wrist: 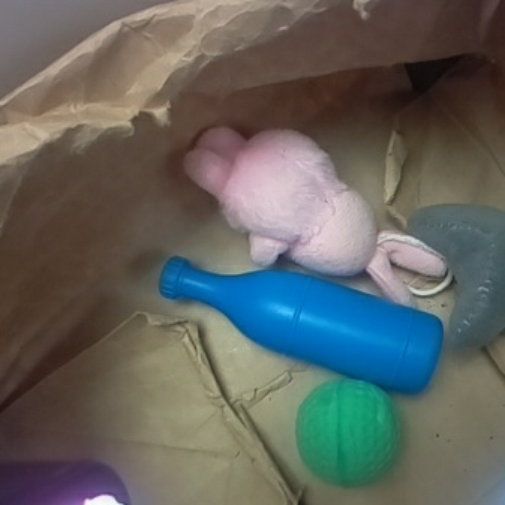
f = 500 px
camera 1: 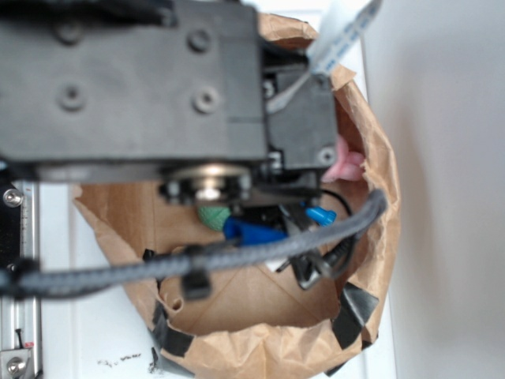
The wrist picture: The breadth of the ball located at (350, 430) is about 3.7 cm.
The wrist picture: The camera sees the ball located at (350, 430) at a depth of 16.9 cm.
